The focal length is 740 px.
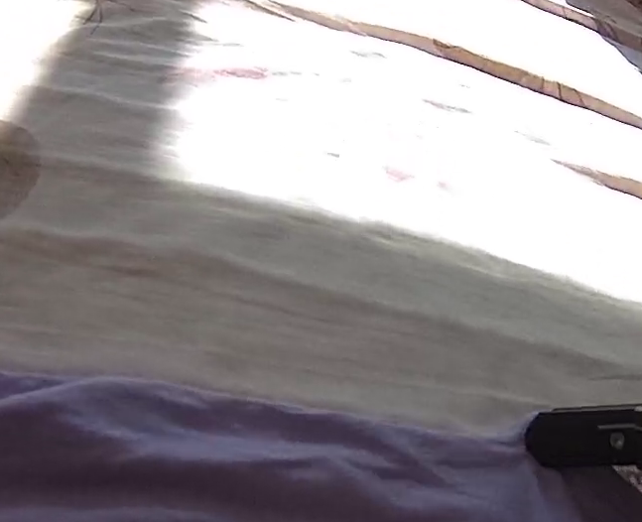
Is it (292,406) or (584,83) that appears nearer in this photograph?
(292,406)

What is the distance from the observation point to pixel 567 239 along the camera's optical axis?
40.6cm

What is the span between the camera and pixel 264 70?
43.5cm

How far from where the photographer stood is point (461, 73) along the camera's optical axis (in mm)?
574

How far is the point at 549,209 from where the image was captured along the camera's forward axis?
42.7 cm

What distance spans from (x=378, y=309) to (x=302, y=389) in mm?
61

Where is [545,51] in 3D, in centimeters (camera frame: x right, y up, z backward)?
(24.5, 23.3, -76.5)

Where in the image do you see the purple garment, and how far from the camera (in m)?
(68, 505), 0.162 m

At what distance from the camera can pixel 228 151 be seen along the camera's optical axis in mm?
344

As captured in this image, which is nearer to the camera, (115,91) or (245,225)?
(245,225)

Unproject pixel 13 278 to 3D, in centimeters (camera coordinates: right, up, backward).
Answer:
(-10.1, -0.4, -23.1)

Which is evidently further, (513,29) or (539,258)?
(513,29)

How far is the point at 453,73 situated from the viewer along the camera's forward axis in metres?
0.568

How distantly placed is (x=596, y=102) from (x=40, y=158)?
53.8 cm

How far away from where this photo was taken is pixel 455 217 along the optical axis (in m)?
0.371

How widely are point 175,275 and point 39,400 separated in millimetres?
95

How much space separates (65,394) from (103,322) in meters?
0.055

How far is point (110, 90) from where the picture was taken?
358mm
